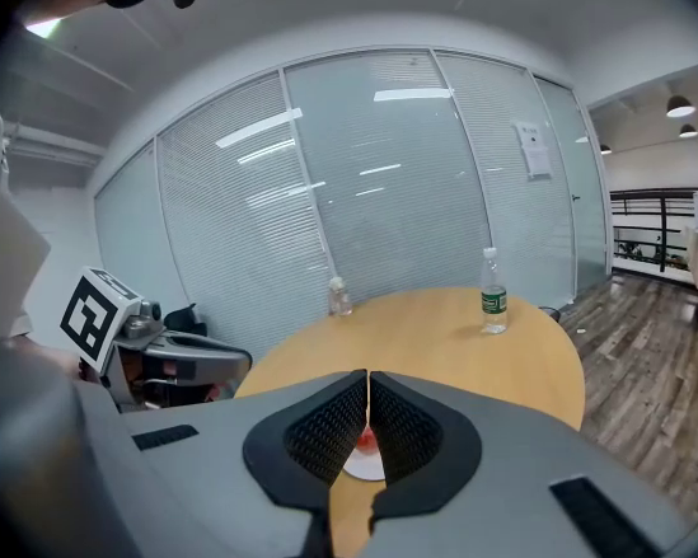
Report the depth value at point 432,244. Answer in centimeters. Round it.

approximately 109 centimeters

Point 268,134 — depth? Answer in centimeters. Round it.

approximately 96 centimeters

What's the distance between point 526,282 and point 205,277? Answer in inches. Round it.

approximately 91 inches

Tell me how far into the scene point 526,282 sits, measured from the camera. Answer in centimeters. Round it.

approximately 112 centimeters

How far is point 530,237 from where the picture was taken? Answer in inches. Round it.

approximately 42 inches

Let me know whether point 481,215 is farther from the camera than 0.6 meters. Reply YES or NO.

YES

